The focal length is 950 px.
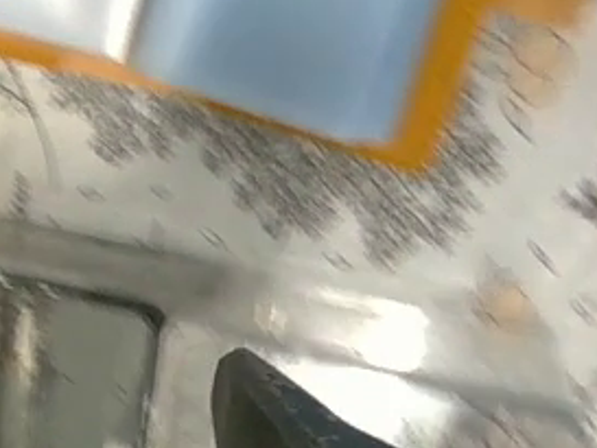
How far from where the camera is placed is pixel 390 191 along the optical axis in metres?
0.248

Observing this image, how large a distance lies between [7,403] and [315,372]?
0.096 metres

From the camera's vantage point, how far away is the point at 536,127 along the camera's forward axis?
239mm

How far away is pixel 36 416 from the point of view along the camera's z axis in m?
0.279

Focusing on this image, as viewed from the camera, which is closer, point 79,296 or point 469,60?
point 79,296

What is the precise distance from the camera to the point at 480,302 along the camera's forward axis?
248mm

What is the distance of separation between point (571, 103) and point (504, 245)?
3.6 centimetres

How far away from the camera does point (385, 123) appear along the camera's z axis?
245 mm

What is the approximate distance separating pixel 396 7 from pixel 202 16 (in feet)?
0.159

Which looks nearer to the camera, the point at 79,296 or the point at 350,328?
the point at 79,296

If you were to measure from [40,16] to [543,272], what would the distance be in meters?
0.146

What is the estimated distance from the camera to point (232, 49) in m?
0.250

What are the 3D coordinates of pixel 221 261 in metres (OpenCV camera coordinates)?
(-0.021, 0.010, 0.260)

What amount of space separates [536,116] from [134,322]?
0.349 feet

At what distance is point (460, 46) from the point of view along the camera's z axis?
0.239 metres

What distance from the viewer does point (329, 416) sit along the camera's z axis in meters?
0.114

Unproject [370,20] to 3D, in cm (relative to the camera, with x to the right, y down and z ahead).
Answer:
(1.6, -4.9, 24.2)

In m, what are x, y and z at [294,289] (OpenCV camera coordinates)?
(-0.002, 0.017, 0.256)

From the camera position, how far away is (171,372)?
0.649ft
